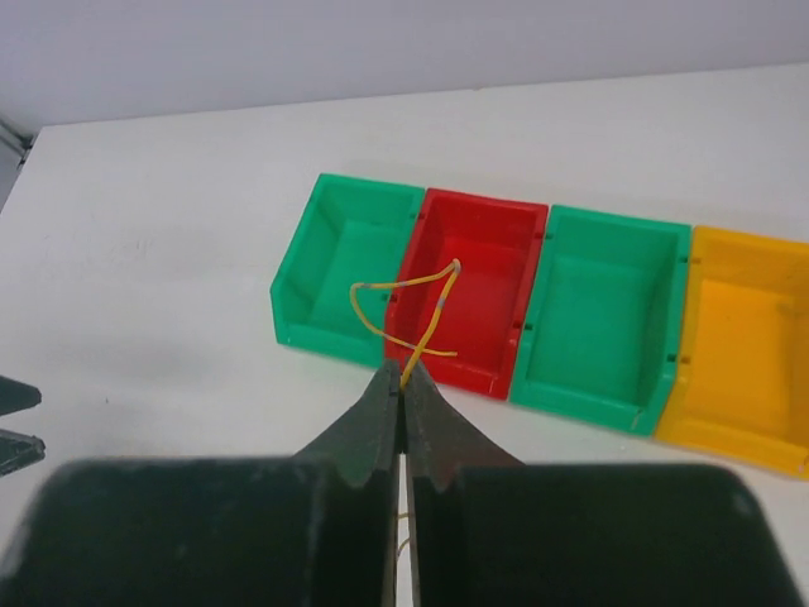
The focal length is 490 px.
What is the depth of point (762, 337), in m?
0.44
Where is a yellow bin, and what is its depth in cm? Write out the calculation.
Pixel: (740, 395)
Opposite edges: (732, 457), (772, 239)
Apparent size = √((772 − 732)² + (457 − 239)²) = 222 px
True size ≈ 18.0 cm
Depth = focal length × true size / apparent size = 490 × 18.0 / 222 = 39.7 cm
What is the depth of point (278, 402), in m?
0.51
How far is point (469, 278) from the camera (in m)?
0.52
